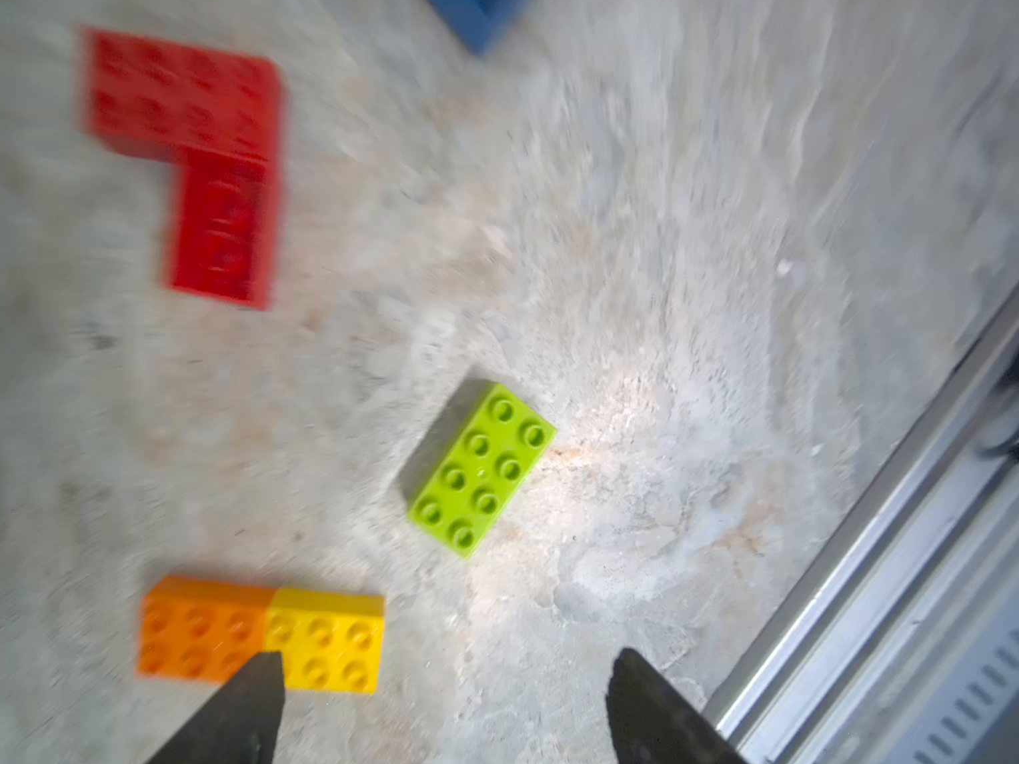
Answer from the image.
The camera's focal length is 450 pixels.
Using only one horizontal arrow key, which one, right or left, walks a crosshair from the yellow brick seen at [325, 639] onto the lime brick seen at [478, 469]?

Right.

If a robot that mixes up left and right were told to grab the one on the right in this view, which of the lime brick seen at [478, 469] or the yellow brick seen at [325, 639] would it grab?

The yellow brick.

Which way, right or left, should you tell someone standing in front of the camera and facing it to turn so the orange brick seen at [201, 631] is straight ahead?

Right.

